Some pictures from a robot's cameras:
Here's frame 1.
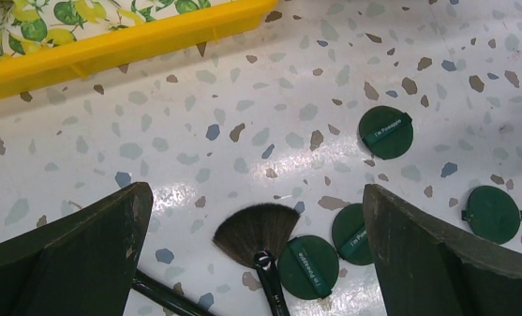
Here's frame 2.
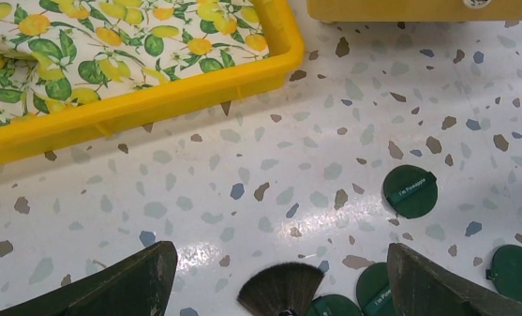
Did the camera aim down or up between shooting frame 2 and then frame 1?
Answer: Down
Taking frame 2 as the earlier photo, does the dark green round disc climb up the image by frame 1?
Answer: Yes
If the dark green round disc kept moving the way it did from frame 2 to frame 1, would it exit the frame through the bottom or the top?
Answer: The top
